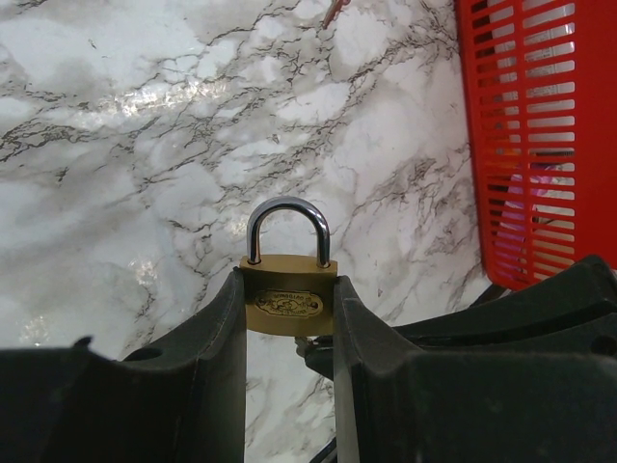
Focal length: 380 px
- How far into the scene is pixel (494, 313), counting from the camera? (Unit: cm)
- 16 centimeters
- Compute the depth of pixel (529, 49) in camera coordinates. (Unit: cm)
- 35 centimeters
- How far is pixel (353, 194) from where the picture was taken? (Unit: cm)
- 32 centimeters
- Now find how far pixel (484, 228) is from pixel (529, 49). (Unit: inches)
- 8 inches
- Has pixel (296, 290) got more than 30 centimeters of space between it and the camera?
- no
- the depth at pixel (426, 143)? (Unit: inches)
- 15 inches
